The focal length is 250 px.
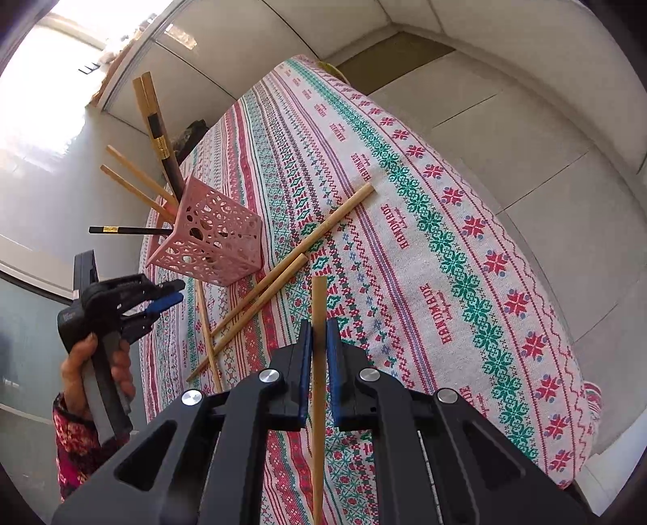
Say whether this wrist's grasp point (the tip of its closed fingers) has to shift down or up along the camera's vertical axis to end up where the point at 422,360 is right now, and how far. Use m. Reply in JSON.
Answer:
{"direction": "down", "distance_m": 0.023}

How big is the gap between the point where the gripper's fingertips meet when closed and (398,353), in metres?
0.061

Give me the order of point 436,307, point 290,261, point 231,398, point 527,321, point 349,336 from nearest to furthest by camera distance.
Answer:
point 231,398
point 527,321
point 436,307
point 349,336
point 290,261

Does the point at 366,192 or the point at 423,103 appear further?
the point at 423,103

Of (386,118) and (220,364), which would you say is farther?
(220,364)

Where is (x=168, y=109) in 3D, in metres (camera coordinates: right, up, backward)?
(-0.681, 0.719, -0.805)

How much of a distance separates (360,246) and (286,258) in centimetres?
7.3

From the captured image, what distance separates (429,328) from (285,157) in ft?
0.848

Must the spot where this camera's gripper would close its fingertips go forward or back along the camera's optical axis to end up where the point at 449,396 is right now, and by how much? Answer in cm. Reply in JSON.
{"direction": "back", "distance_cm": 6.7}

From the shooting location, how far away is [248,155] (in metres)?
0.351

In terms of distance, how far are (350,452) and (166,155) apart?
0.900 feet

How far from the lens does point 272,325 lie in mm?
223

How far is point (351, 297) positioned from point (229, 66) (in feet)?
3.642

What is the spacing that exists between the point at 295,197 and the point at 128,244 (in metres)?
0.691

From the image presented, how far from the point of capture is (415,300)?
15.8 centimetres

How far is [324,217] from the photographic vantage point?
0.222m

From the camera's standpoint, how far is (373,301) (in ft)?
0.579

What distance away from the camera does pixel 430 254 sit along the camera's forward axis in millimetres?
160

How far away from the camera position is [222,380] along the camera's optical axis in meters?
0.241

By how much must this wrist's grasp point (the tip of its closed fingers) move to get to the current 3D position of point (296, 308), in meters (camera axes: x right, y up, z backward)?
(-0.021, 0.001, -0.086)

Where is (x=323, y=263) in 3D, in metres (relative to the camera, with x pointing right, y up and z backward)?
(0.004, 0.003, -0.212)

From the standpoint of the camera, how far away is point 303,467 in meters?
0.155

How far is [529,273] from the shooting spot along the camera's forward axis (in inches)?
4.63

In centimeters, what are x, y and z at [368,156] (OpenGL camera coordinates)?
(4.6, 10.3, -21.2)

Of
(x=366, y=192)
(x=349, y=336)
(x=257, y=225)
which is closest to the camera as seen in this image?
(x=349, y=336)

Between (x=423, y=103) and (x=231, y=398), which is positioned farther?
(x=423, y=103)
